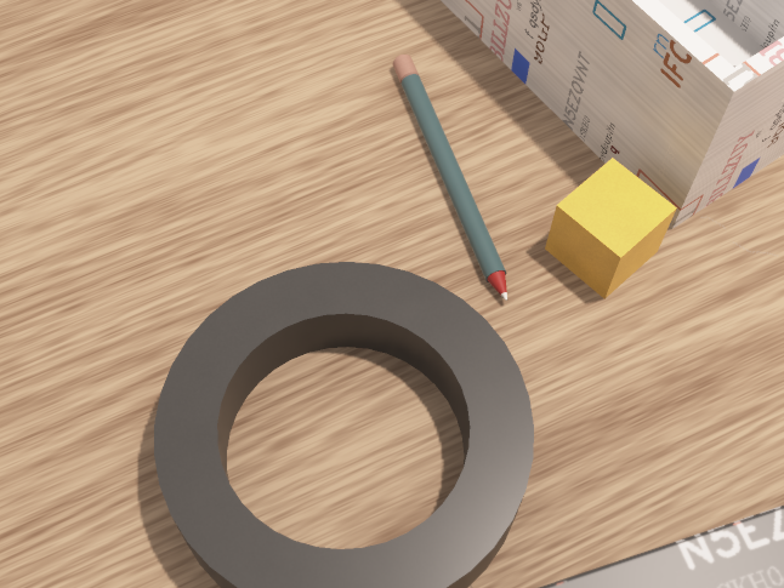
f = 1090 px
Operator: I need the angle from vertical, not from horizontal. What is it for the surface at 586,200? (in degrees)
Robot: Around 90°.
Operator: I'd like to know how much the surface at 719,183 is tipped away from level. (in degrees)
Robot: Around 90°.
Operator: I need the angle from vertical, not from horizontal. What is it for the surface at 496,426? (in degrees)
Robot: Around 90°.
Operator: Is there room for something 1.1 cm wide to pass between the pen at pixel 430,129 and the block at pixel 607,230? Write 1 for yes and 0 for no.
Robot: 1
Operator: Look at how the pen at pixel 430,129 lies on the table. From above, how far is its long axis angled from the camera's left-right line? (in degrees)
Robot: Around 71°.
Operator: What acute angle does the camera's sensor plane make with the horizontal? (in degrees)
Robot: Around 29°.
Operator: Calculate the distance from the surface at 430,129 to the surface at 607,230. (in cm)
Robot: Around 8.2 cm.
